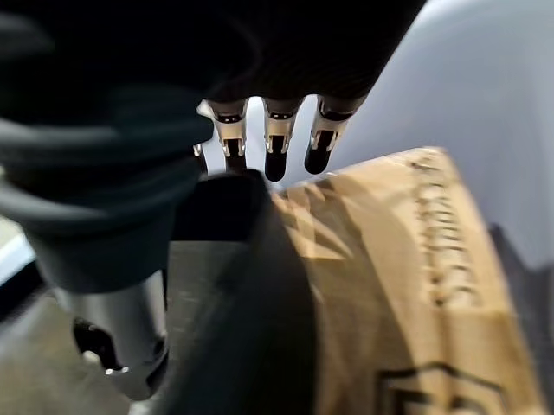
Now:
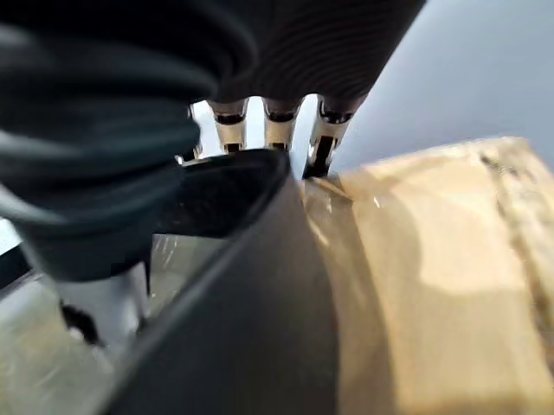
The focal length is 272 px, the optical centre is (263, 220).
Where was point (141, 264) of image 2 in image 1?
[159, 273]
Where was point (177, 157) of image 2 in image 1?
on the gripper
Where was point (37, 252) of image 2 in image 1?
on the gripper
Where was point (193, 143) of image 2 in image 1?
on the gripper
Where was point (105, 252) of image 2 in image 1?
on the gripper
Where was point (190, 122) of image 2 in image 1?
on the gripper
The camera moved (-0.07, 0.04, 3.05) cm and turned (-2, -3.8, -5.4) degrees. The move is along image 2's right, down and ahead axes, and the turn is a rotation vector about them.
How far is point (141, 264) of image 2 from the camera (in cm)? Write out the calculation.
Same point in image 1: (159, 273)
Lens distortion: small
Corrected for the turn = (159, 273) rotated by (2, 3.8, 5.4) degrees = (176, 253)
Parallax in x = 176 - 141 = 35 px
Pixels from centre = 176 - 263 = -87 px
Depth = (focal length * move right - pixels from centre * move ahead) / parallax = (272 * (-0.07) - (-87) * 3.05) / 35 = (-19.04 - (-265.35)) / 35 = 246.31 / 35 = 7.0 cm
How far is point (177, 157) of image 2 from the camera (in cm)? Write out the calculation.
Same point in image 1: it moves with the camera, so can't triangulate
Depth by eye ~ 6.4 cm
